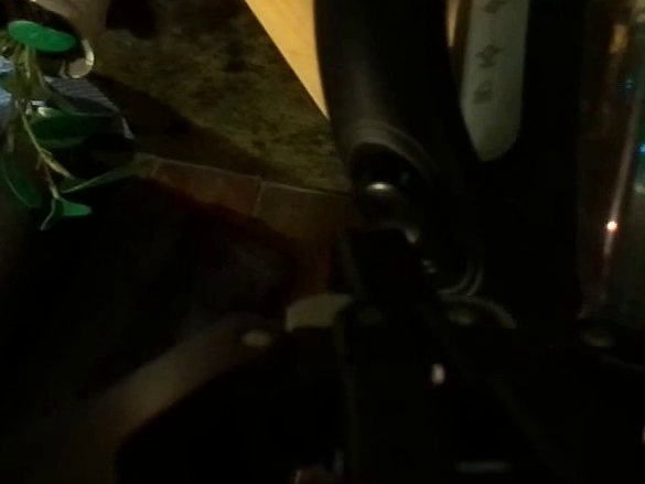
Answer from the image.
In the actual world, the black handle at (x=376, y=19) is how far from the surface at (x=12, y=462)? That's roughly 114 millimeters.
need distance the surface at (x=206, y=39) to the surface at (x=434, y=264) approx 361 millimeters
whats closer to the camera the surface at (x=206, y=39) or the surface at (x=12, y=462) The surface at (x=12, y=462) is closest.
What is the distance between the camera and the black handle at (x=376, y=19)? It's 166 millimeters away.
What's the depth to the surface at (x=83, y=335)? The camera is 606 millimeters from the surface at (x=83, y=335).
